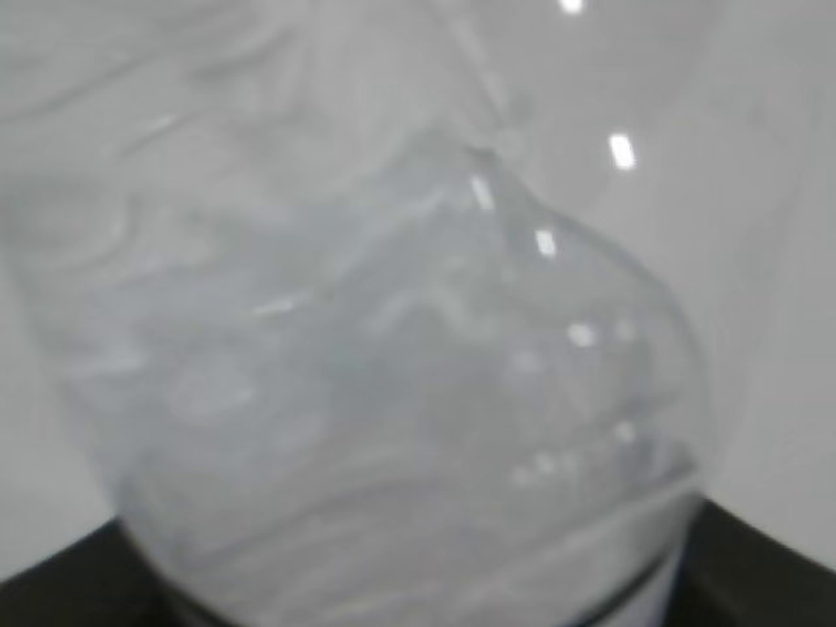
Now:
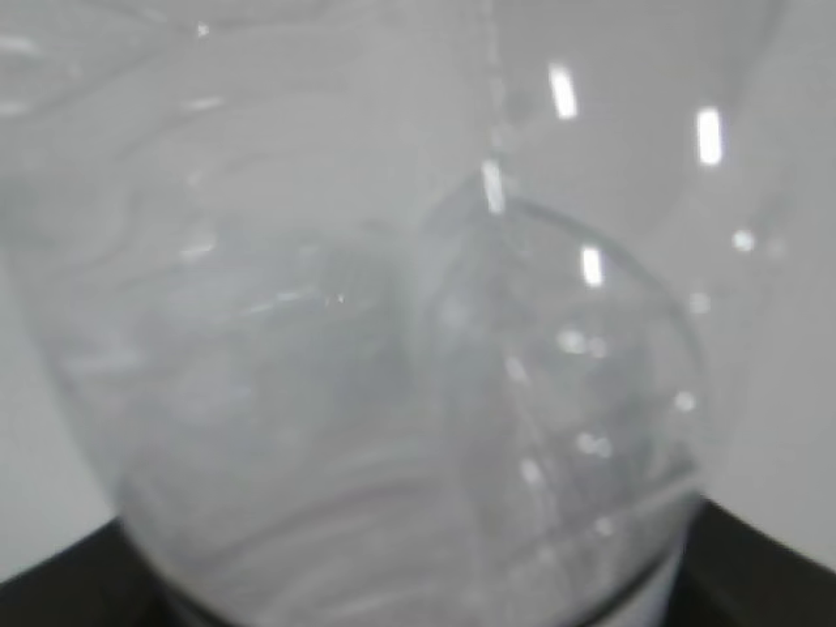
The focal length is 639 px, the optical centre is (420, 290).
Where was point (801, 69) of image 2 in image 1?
out of view
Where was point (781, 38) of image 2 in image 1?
out of view
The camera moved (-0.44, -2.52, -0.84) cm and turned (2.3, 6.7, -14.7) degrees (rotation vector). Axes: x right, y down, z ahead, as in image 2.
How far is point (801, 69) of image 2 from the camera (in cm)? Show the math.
Same point in image 1: out of view, so can't triangulate
Depth ≈ 28.9 cm
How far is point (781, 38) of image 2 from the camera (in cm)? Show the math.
Same point in image 1: out of view, so can't triangulate
Depth ≈ 29.9 cm
